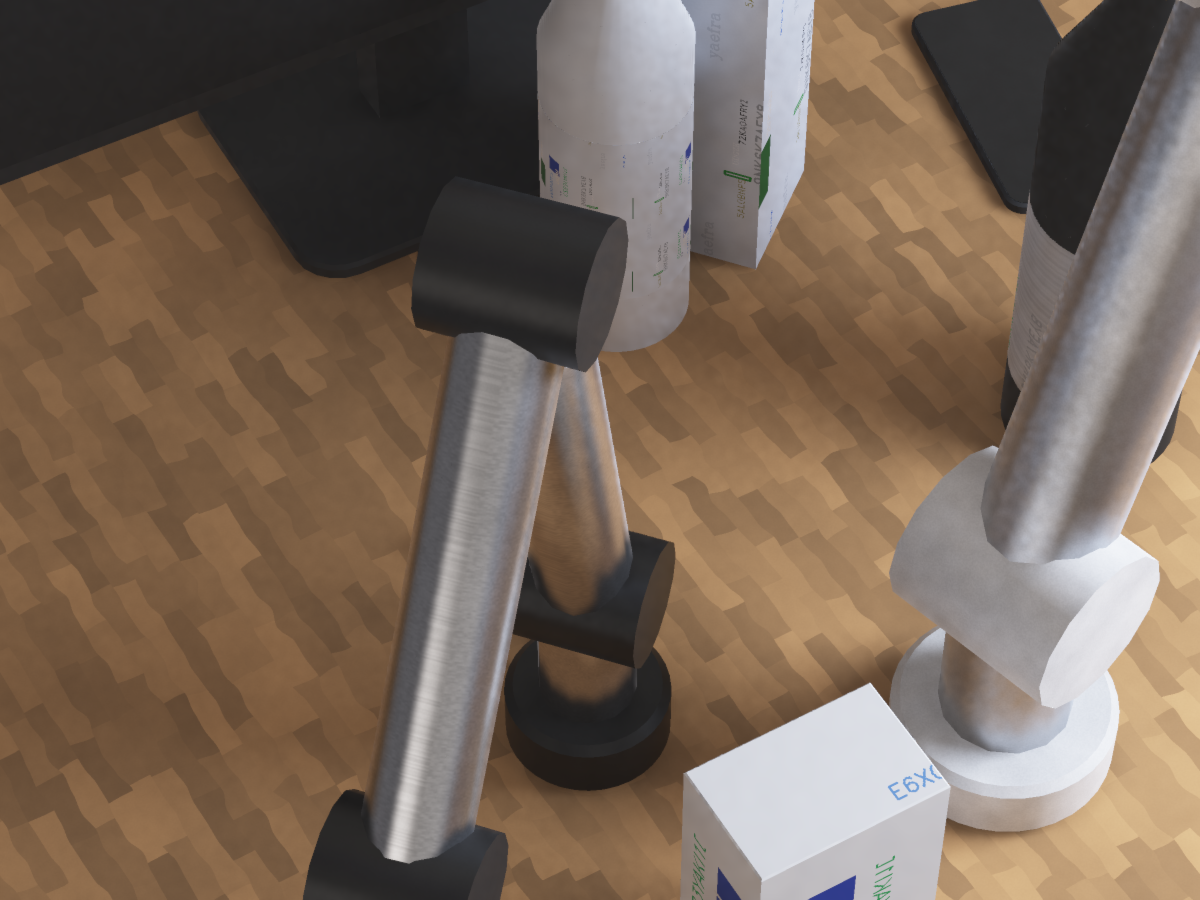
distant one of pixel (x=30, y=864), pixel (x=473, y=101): pixel (x=473, y=101)
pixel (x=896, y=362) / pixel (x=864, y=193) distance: 0.4 ft
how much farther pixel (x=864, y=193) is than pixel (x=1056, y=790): 0.9 ft
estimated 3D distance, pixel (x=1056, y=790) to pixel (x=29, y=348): 1.9 ft
